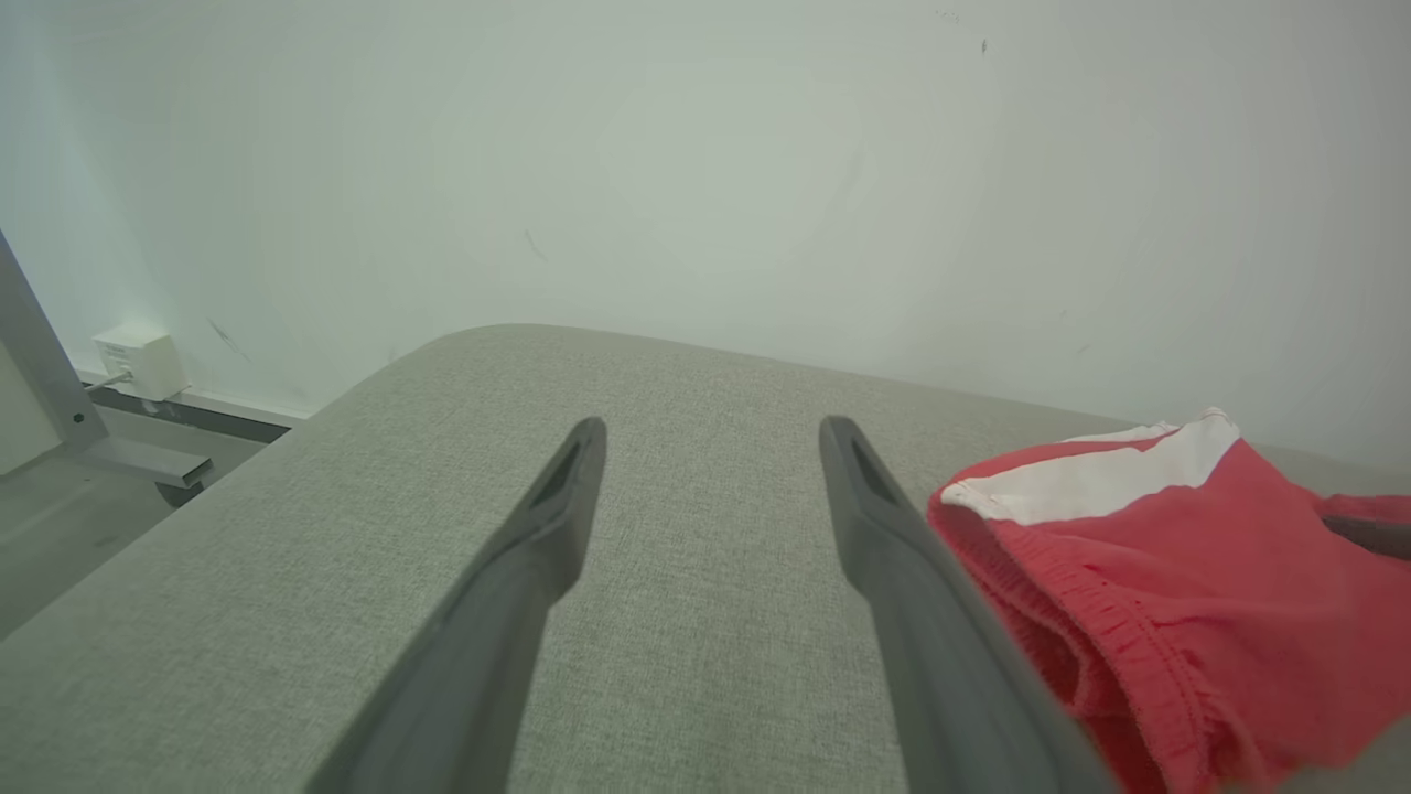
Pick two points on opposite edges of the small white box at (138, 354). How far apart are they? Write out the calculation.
True size ≈ 11.2 cm
Opposite edges: (126, 324), (157, 400)
Apparent size = √((157 − 126)² + (400 − 324)²) = 82 px
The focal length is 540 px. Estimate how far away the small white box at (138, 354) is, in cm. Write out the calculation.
Depth = focal length × true size ÷ apparent size = 540 × 11.2 ÷ 82 = 73.8 cm
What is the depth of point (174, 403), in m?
0.739
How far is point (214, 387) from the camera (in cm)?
72.8
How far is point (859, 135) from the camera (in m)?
0.465
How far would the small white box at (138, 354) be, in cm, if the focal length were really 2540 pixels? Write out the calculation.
Depth = focal length × true size ÷ apparent size = 2540 × 11.2 ÷ 82 = 346.9 cm
